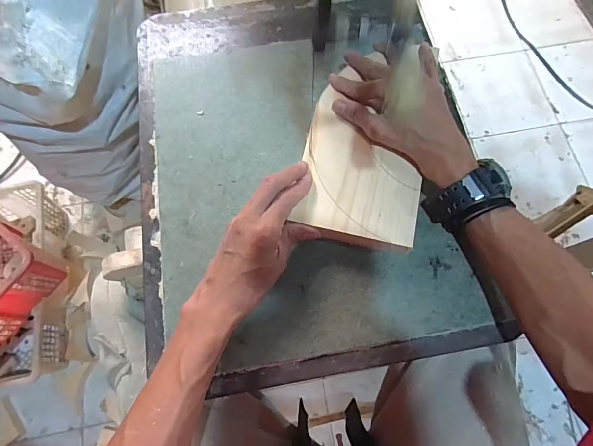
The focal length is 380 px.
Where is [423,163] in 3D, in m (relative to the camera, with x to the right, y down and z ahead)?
(0.120, -0.056, 0.358)

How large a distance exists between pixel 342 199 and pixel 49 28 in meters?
0.599

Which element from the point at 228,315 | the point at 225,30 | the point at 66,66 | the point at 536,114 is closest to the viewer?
the point at 228,315

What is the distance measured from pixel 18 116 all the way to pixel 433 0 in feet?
4.606

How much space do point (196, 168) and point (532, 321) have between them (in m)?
0.347

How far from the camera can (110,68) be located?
0.737 meters

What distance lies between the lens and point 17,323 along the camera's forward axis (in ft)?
2.812

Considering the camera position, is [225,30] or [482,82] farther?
[482,82]

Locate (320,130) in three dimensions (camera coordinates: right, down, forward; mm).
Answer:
(25, -95, 395)

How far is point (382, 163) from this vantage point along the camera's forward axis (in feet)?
1.249

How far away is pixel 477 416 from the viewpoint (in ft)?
1.250

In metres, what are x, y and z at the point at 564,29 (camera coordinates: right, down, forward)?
(0.974, -0.702, 1.356)

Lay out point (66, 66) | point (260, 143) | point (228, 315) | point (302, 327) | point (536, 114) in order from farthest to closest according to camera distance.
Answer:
point (536, 114)
point (66, 66)
point (260, 143)
point (302, 327)
point (228, 315)

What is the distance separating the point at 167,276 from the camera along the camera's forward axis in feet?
1.247

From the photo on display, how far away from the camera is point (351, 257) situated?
0.380 m

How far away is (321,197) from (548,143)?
114.6cm

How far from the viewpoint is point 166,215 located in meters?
0.400

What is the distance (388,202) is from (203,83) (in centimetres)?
26.2

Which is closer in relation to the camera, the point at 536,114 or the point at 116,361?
the point at 116,361

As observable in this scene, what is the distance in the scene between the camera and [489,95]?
1258mm

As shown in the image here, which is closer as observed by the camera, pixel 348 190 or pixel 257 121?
pixel 348 190

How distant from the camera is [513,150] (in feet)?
3.900

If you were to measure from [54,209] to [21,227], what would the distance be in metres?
0.099
